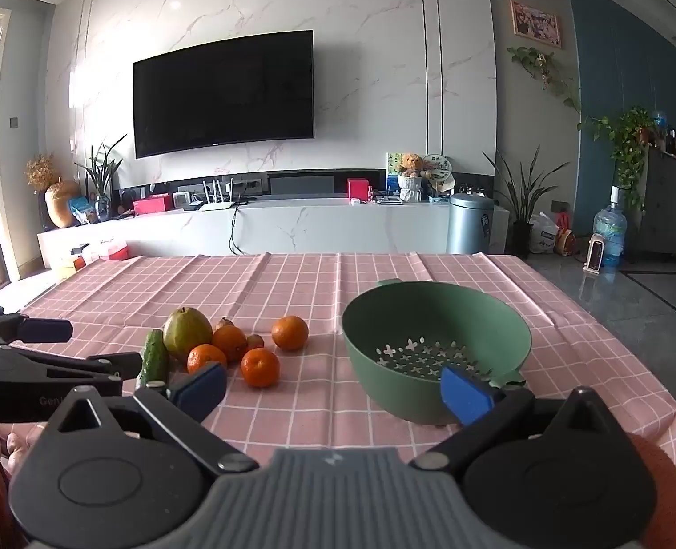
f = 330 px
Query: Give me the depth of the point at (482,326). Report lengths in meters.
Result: approx. 0.364 m
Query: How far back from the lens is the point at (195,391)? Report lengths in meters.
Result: approx. 0.096 m
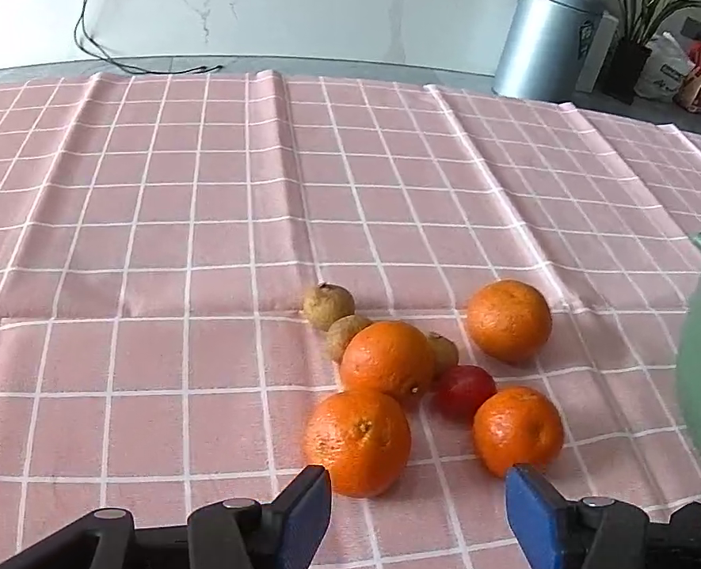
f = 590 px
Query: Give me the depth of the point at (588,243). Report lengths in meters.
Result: approx. 0.421 m
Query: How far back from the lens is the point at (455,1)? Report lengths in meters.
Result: approx. 1.598 m
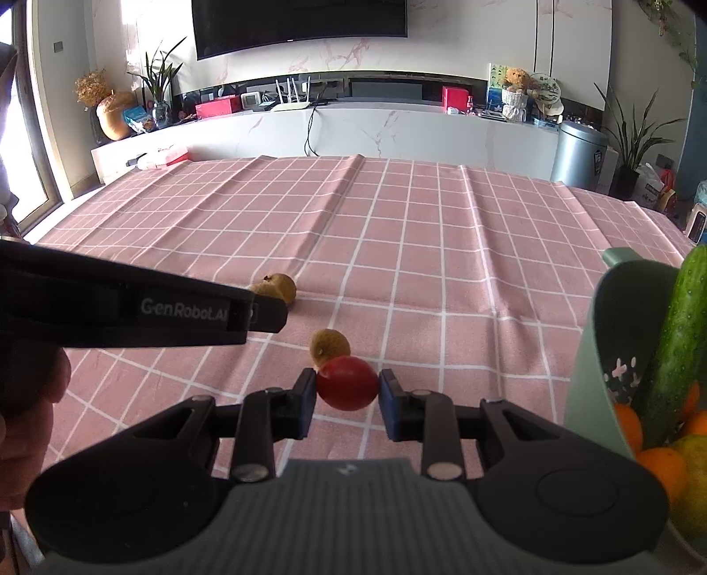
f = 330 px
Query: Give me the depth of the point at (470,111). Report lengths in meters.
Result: approx. 1.365 m
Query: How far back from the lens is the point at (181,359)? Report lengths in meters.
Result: approx. 0.204 m
